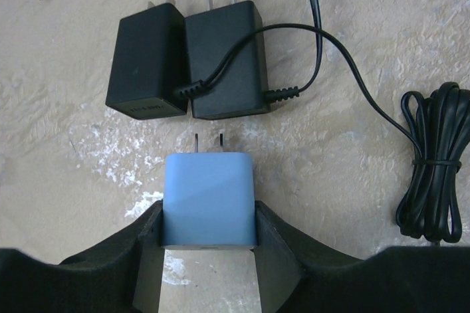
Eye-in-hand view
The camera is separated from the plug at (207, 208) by 12.5 centimeters.
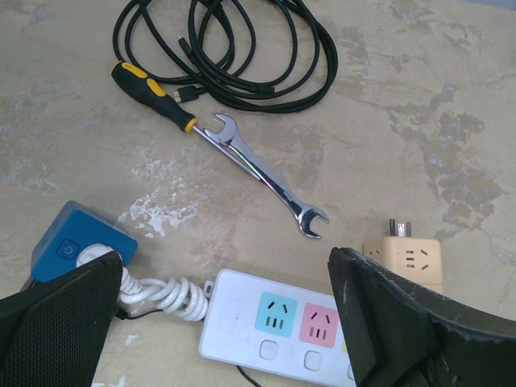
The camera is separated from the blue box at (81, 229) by 26.3 centimeters.
